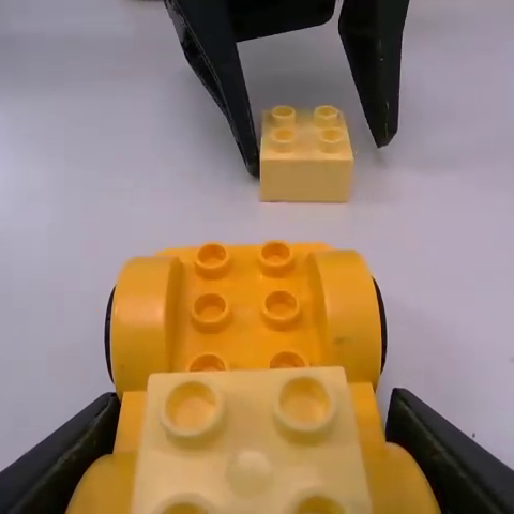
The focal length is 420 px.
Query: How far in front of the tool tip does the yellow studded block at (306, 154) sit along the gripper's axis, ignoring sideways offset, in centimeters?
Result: approx. 7.7 cm
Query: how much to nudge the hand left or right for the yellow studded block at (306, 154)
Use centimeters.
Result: right: 1.7 cm
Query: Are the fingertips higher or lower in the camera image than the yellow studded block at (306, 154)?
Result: lower
